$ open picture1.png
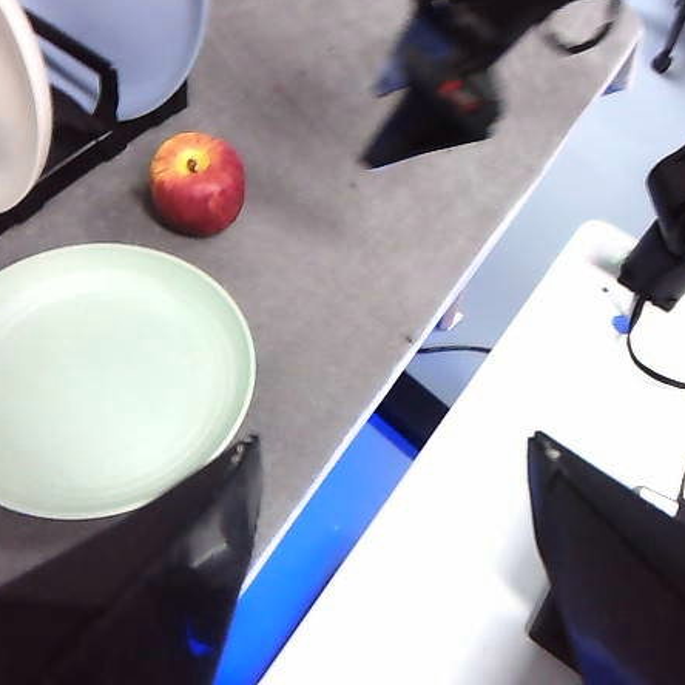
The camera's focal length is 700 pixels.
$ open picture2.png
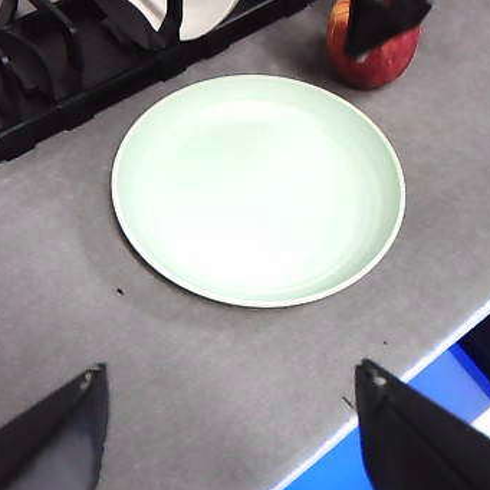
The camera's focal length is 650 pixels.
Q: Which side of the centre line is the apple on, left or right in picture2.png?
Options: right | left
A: right
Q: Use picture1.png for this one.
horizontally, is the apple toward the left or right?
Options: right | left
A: left
